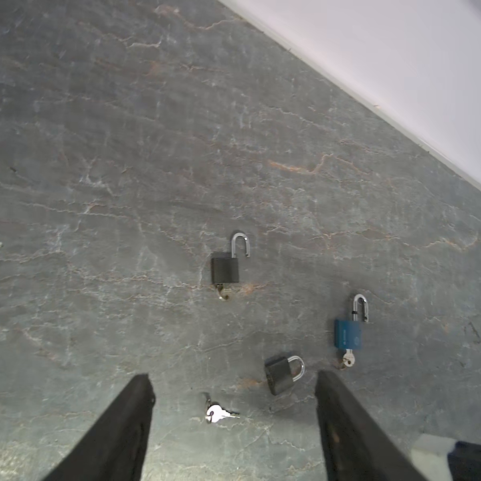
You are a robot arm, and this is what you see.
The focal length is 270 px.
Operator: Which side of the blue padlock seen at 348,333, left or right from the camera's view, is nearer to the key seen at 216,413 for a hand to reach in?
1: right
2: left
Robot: 2
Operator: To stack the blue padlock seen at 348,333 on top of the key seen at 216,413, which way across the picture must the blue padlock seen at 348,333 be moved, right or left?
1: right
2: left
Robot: 2
